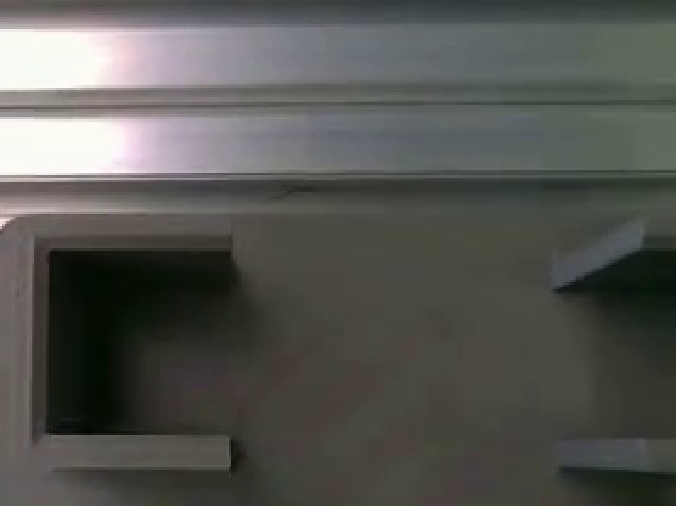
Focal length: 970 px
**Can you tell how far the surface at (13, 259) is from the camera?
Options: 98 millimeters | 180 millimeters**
180 millimeters

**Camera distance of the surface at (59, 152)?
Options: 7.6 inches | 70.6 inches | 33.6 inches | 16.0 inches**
7.6 inches

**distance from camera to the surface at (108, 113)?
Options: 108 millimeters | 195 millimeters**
195 millimeters

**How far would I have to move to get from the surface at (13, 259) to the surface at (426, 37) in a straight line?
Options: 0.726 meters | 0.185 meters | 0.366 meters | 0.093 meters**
0.093 meters

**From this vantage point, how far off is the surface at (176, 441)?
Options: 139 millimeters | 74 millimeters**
139 millimeters

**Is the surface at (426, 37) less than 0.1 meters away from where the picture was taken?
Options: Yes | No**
No

